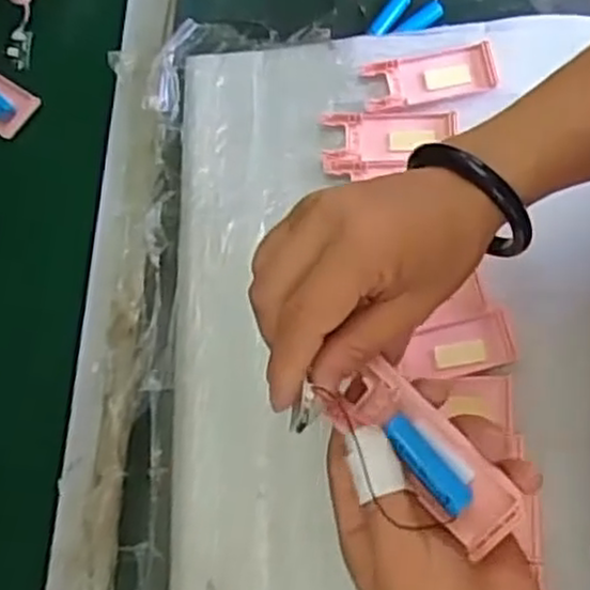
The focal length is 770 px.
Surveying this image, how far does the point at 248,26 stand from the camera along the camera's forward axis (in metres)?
0.626

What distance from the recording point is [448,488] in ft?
1.109

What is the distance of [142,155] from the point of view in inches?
23.84

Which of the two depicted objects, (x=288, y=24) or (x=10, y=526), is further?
(x=10, y=526)

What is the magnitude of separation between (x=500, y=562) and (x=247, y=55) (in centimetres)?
42.2

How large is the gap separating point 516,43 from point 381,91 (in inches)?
4.54

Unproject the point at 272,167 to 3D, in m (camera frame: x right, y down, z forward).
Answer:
(-0.015, -0.098, 0.590)

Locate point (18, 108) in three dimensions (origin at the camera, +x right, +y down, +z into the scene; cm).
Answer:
(-21.2, -15.0, 64.8)

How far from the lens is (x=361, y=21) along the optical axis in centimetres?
61.9

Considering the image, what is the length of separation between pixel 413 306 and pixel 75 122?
1.714ft

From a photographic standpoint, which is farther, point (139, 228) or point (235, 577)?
point (139, 228)

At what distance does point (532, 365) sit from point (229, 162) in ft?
0.882

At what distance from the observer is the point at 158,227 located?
598 millimetres

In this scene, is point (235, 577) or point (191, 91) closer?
point (235, 577)

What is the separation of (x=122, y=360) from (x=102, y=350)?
0.062 ft

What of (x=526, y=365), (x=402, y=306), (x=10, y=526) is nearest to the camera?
(x=402, y=306)

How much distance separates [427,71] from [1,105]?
0.334 meters

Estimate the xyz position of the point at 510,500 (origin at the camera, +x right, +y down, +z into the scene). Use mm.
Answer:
(93, 88, 332)

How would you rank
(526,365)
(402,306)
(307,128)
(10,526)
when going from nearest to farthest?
(402,306) → (526,365) → (307,128) → (10,526)

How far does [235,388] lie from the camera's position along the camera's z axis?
0.558 m

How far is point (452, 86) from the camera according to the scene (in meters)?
0.574

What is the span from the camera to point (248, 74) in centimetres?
60.1

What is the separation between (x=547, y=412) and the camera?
0.523 m
